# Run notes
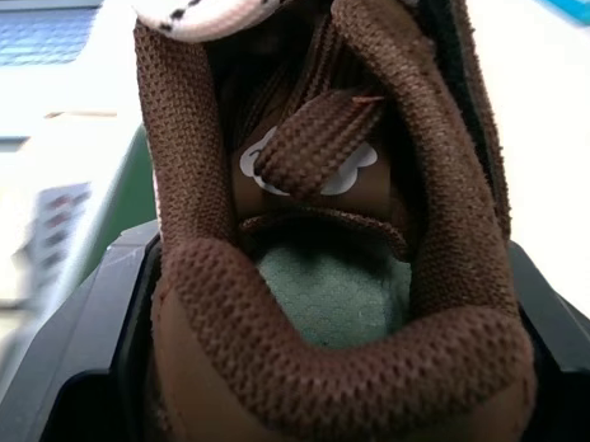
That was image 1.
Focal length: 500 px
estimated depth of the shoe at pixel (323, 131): 2.6 inches
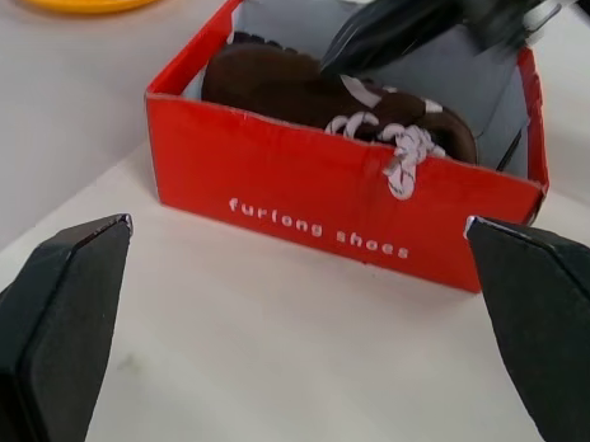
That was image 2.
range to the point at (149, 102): 9.2 inches
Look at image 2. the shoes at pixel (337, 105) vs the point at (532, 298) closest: the point at (532, 298)
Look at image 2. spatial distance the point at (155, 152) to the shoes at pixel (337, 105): 3.8 inches
